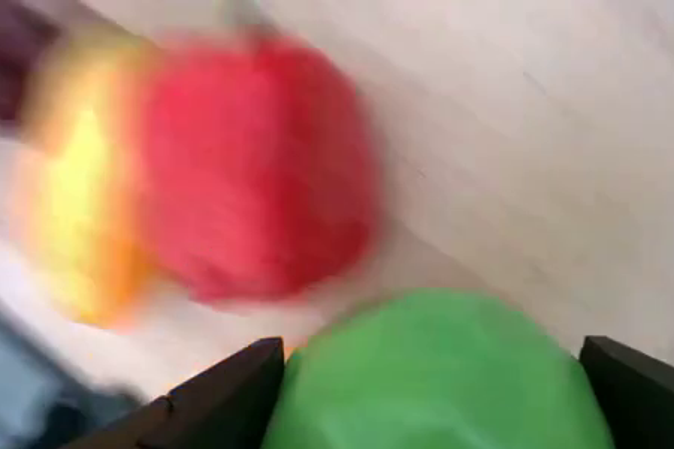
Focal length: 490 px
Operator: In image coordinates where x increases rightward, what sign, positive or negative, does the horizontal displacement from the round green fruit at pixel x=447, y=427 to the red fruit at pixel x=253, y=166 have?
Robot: negative
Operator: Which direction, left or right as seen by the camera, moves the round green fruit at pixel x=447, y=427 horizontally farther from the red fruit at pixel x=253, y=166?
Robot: right
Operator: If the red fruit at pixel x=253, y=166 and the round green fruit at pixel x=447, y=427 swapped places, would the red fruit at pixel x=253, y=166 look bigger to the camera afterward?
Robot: yes
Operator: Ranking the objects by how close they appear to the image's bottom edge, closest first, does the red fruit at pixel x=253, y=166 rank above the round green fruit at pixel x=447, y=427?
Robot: no
